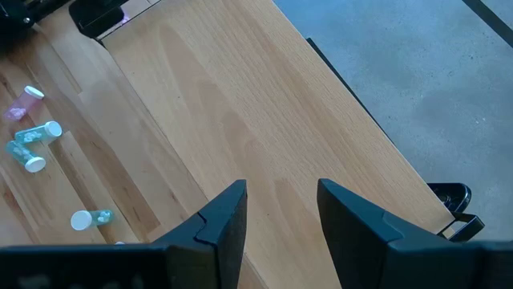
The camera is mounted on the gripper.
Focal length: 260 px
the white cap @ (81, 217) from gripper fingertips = 377 mm.
